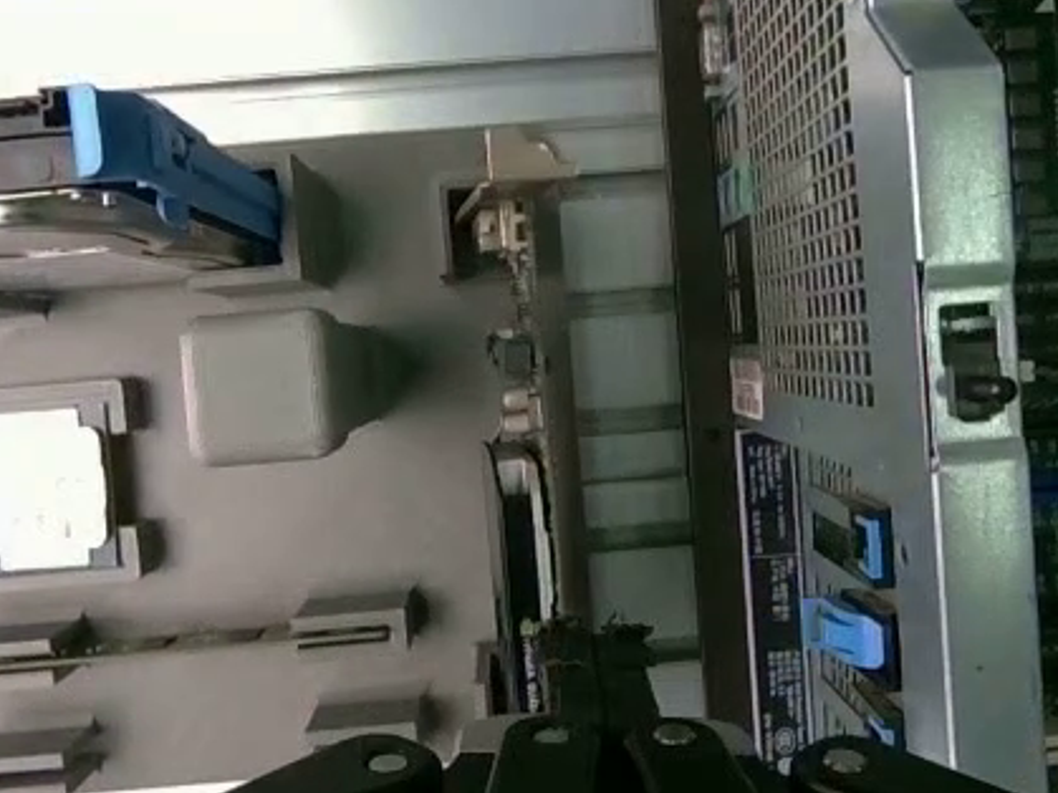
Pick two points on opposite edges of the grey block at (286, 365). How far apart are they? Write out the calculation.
True span ≈ 2.8 cm
Endpoints: (282, 312), (295, 458)
Apparent span = √((295 − 282)² + (458 − 312)²) = 147 px
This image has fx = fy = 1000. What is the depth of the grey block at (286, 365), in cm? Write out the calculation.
Depth = focal length × true span / apparent span = 1000 × 2.8 / 147 = 19.0 cm
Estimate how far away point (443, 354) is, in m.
0.327
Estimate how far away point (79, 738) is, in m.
0.318
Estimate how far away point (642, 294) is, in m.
0.332
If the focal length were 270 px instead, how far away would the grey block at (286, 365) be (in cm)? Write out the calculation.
Depth = focal length × true span / apparent span = 270 × 2.8 / 147 = 5.1 cm
